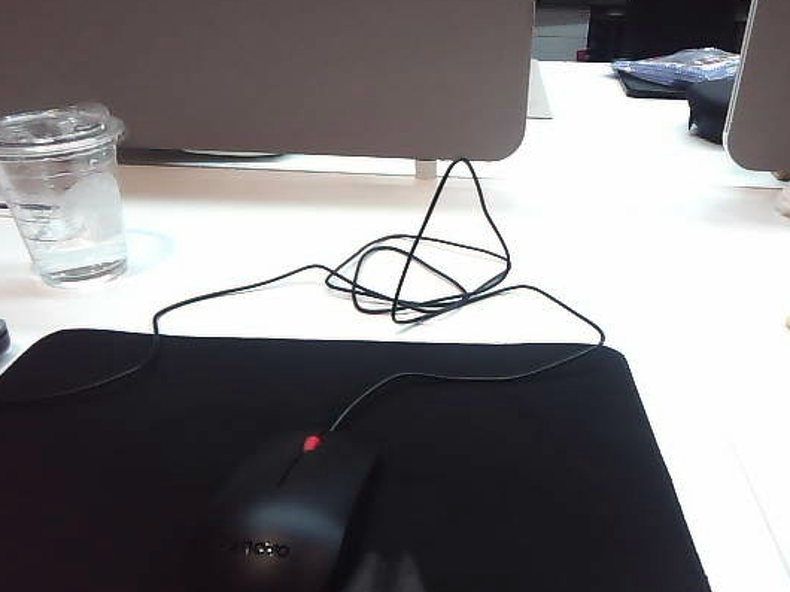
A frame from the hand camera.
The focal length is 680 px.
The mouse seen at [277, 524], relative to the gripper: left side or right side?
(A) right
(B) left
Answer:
B
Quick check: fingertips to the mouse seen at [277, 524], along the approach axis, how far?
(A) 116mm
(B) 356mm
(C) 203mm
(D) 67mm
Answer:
A
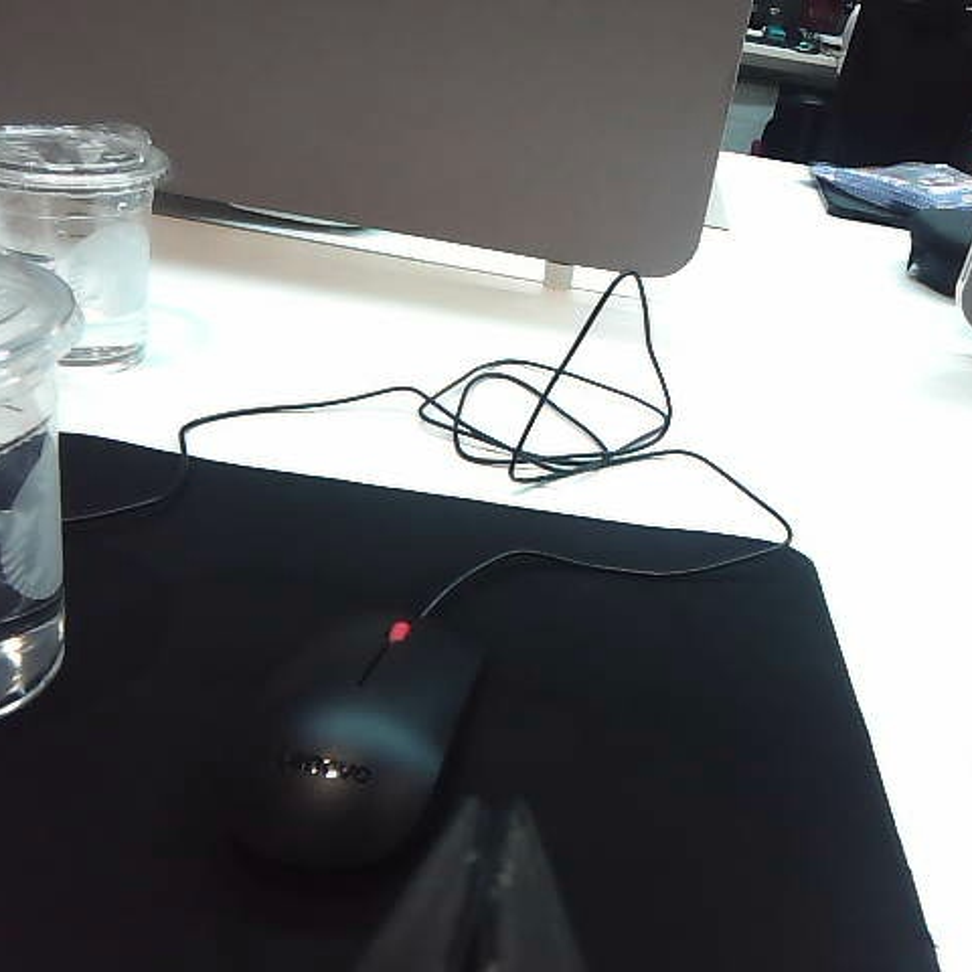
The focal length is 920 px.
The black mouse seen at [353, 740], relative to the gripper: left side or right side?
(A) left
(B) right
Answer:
A
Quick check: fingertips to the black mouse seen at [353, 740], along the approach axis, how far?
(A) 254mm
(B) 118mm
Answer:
B
